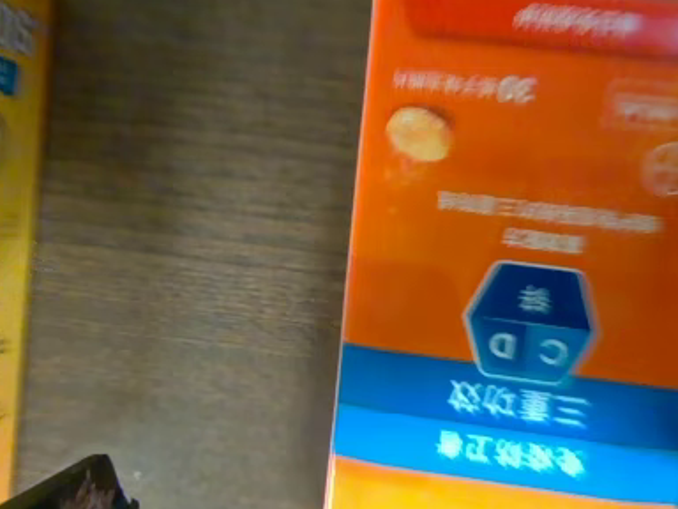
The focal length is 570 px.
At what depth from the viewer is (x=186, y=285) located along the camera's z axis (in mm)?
152

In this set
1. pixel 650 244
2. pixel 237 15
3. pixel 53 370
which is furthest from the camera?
pixel 53 370

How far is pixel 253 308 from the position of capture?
0.488 ft

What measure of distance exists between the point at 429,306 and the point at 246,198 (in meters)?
0.064

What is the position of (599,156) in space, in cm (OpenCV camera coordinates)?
(4.4, -1.7, 9.3)

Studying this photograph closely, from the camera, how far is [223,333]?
151 millimetres

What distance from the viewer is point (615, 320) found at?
0.312 feet

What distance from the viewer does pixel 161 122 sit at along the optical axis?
0.148 m

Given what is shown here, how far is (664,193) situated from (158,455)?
140 mm

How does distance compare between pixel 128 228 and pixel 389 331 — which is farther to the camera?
pixel 128 228

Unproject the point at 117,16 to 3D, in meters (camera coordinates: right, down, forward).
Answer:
(-0.054, -0.058, 0.147)

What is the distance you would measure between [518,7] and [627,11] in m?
0.018

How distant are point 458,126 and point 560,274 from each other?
0.102 feet

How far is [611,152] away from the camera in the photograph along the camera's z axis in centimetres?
9.3

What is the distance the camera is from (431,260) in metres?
0.100

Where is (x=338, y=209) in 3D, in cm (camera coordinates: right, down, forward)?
(0.0, -1.1, 14.2)

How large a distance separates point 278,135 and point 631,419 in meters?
0.100

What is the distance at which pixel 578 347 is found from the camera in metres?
0.097

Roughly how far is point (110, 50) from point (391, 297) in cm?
9.9

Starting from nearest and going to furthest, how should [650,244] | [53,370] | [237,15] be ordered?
[650,244] < [237,15] < [53,370]

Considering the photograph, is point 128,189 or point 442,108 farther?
point 128,189

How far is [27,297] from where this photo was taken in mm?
159

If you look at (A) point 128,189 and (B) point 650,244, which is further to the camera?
(A) point 128,189
